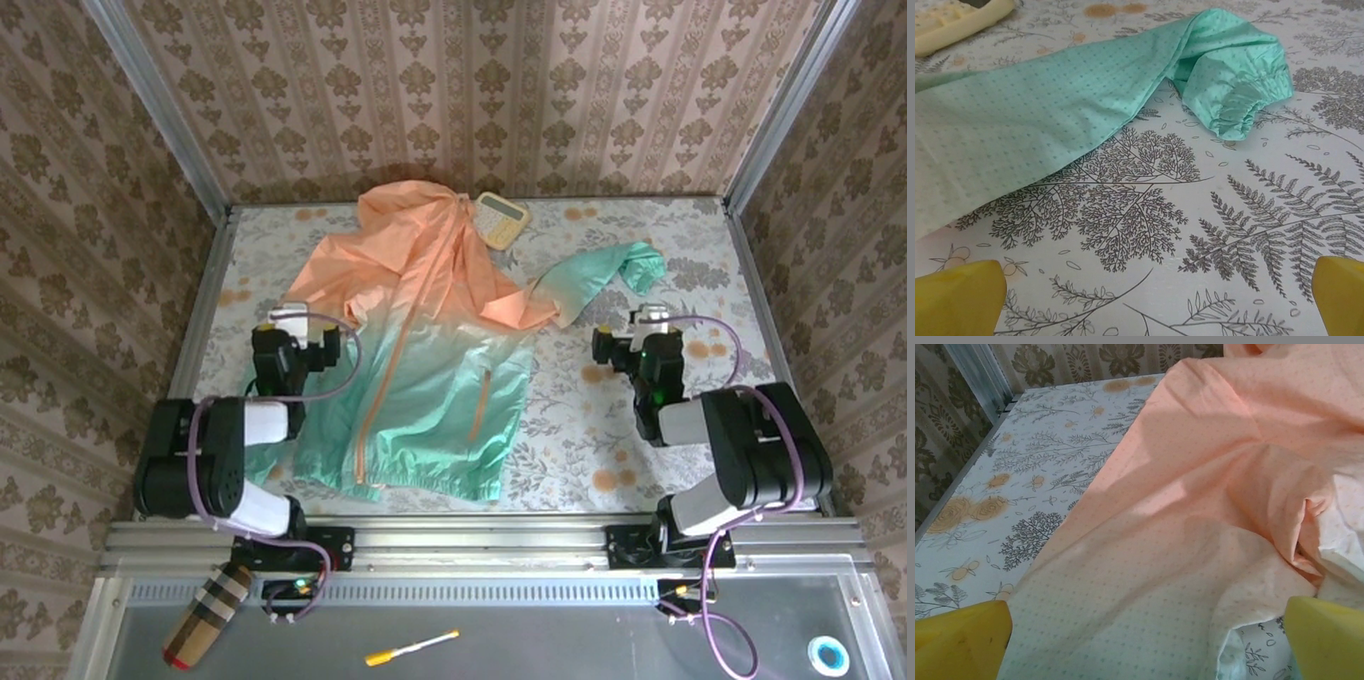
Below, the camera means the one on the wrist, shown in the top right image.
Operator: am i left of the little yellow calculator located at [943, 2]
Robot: no
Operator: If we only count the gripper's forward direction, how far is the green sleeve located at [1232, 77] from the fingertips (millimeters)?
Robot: 164mm
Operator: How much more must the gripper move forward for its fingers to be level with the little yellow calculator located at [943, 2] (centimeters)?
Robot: 29.8cm
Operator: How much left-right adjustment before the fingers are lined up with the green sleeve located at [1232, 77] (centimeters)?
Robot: right 5.8cm
